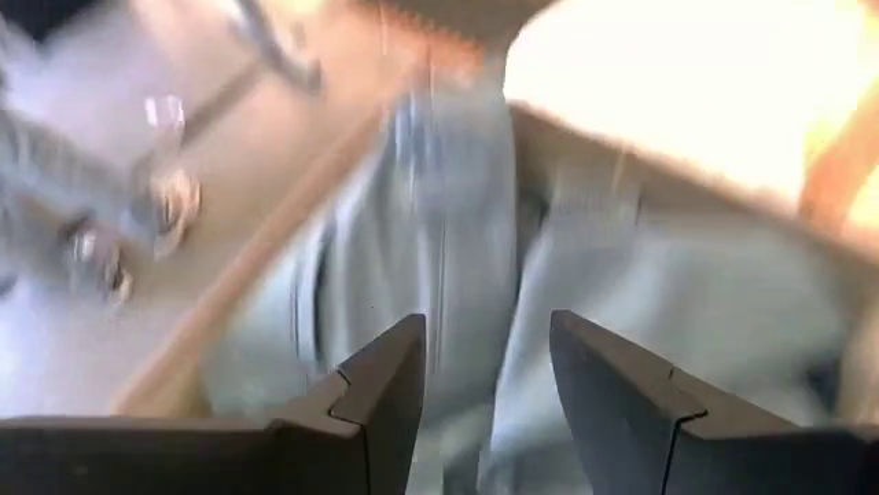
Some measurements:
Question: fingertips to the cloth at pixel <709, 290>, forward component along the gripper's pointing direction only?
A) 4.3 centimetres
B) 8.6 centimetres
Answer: B

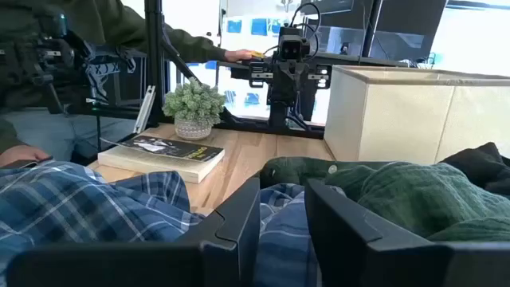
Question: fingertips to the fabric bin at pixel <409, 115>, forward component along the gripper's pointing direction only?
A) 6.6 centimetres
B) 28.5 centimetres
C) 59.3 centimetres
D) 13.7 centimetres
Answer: B

